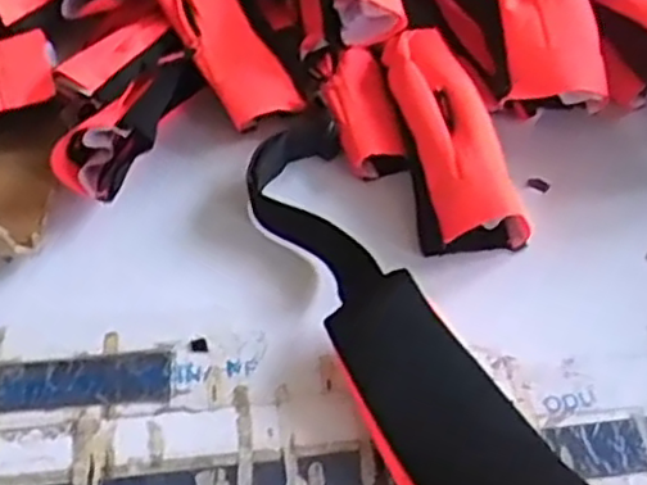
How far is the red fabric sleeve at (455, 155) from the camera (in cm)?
74.2
